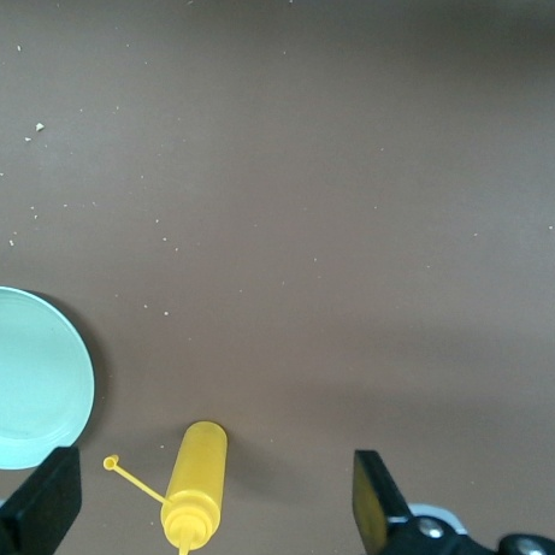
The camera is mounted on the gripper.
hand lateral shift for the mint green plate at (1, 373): left 26cm
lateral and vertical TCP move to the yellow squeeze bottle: left 3cm / down 13cm
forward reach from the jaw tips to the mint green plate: 34cm
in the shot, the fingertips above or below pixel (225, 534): above
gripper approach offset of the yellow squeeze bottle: 18cm
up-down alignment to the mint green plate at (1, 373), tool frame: down 7cm
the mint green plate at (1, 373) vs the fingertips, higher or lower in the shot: higher
